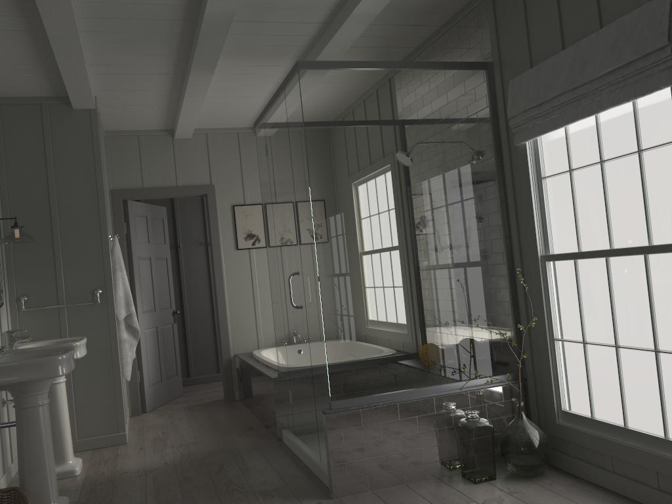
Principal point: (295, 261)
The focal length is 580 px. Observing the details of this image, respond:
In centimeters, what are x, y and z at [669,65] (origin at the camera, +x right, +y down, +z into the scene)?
(148, -77, 230)

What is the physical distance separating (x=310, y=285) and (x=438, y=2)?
6.30 ft

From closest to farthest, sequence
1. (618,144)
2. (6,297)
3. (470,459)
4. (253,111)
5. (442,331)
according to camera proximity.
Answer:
1. (618,144)
2. (470,459)
3. (442,331)
4. (6,297)
5. (253,111)

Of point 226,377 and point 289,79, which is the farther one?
point 226,377

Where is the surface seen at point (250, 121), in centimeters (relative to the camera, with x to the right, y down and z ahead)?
(-45, -140, 581)

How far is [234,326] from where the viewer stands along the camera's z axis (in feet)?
19.4

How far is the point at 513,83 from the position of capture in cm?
324

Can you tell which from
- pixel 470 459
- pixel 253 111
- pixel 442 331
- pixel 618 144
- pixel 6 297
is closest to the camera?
pixel 618 144

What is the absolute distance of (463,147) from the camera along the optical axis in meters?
3.42

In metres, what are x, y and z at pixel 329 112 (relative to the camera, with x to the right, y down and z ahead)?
(0.19, -0.82, 3.21)

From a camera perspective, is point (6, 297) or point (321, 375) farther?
point (6, 297)

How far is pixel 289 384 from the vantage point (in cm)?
398

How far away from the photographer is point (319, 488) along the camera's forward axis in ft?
10.6

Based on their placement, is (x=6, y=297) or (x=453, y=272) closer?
(x=453, y=272)

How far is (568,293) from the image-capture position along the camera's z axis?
9.94 feet

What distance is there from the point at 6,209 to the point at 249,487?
280 cm

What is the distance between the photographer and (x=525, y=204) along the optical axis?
10.7 ft

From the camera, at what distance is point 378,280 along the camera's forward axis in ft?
10.6

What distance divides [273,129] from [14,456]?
114 inches

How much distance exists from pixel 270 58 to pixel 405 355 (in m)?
2.36

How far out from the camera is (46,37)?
3.53m

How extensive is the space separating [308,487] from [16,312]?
2642mm

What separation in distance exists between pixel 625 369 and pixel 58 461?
3454mm
